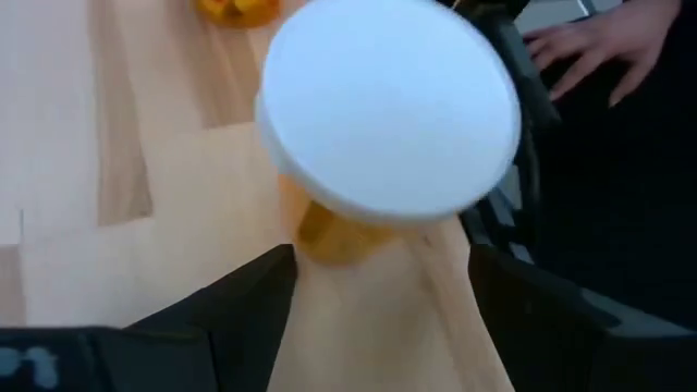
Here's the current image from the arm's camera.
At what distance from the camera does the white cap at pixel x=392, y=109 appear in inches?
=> 2.5 inches.
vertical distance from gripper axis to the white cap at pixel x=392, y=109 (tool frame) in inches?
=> Up: 1.9 inches.
